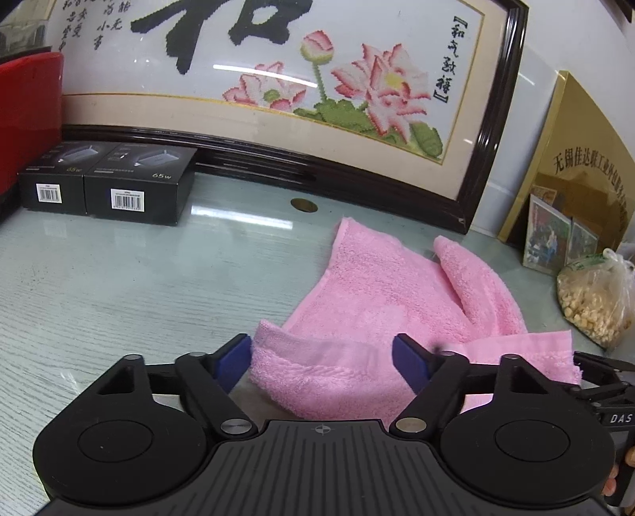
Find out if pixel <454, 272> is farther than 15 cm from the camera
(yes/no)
Yes
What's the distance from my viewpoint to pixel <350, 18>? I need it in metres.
0.286
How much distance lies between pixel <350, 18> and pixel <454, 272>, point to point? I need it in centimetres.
34.8
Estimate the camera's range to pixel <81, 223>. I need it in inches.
8.5
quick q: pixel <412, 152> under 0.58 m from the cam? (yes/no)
Yes
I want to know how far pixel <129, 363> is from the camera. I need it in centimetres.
8.2
